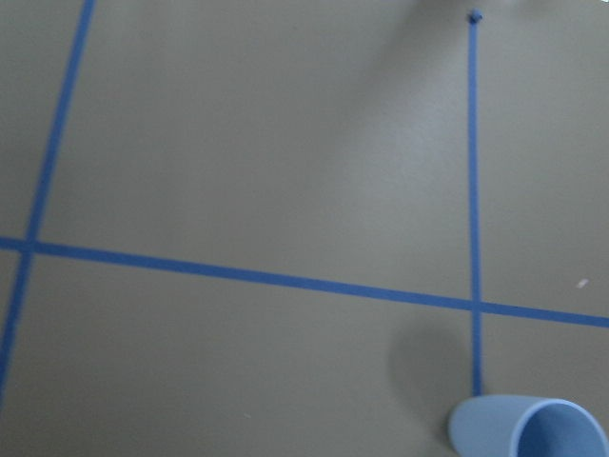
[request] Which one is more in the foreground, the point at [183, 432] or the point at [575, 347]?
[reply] The point at [183, 432].
